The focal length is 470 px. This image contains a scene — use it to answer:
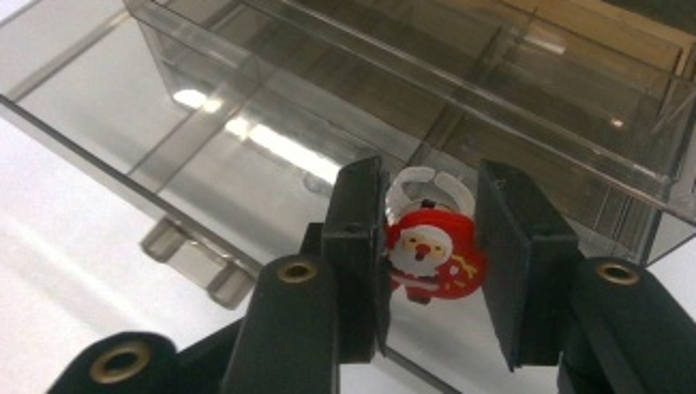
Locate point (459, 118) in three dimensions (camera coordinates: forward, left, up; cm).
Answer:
(15.5, -3.8, 2.7)

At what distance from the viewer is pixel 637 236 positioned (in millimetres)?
139

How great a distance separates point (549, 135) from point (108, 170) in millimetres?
129

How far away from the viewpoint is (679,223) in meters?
0.122

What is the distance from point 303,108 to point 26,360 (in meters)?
0.157

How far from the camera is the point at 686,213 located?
0.396 ft

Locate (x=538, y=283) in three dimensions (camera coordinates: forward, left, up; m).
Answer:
(0.073, -0.031, -0.014)

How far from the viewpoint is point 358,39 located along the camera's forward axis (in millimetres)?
156

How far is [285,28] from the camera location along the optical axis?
0.168m

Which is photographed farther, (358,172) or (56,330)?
(56,330)

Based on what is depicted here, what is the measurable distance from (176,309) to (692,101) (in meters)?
0.222

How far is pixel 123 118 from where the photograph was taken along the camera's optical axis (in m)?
0.267

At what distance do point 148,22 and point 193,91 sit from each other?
0.132 ft

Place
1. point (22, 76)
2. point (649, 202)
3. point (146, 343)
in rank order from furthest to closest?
point (22, 76) → point (649, 202) → point (146, 343)

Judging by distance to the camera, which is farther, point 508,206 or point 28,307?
point 28,307

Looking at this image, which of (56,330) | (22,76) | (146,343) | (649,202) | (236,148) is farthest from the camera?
(236,148)

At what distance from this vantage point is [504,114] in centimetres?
13.8

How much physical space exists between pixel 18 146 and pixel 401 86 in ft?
0.715

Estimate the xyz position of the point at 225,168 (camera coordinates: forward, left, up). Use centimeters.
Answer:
(25.2, 6.4, 1.6)

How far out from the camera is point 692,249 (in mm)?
227

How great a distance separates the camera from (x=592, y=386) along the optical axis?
6.7cm

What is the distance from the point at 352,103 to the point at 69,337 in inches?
6.22
